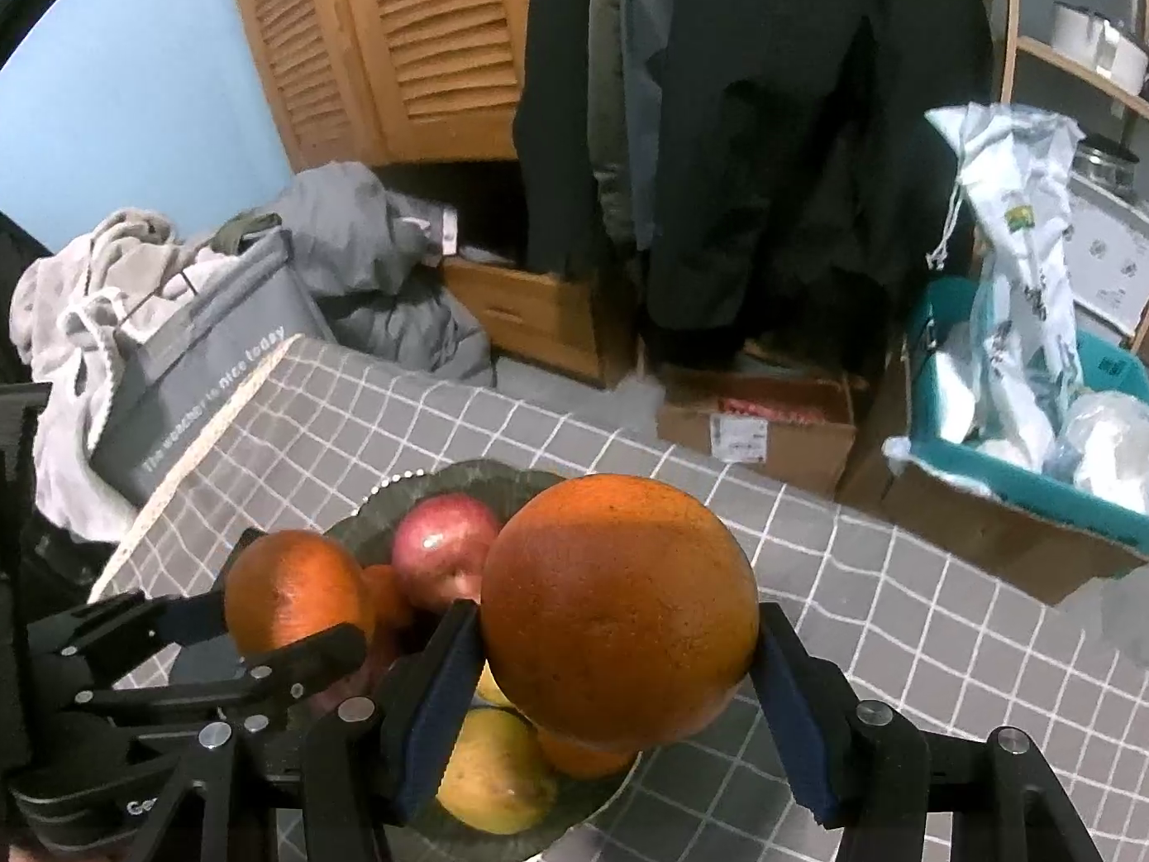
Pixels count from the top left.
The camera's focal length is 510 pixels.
Q: A robot computes the horizontal offset from the large round orange seen at [620, 614] to the red apple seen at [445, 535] in image pixels, with x increasing rightward. Is that offset negative or positive?
A: negative
Q: If a portrait-mode effect kept the foreground crisp and blurred the background, which of the large round orange seen at [620, 614] or the red apple would end up blurrier?
A: the red apple
Q: Starting at the large round orange seen at [620, 614] in the picture, which direction, left or right, leads horizontally to the red apple?
A: left
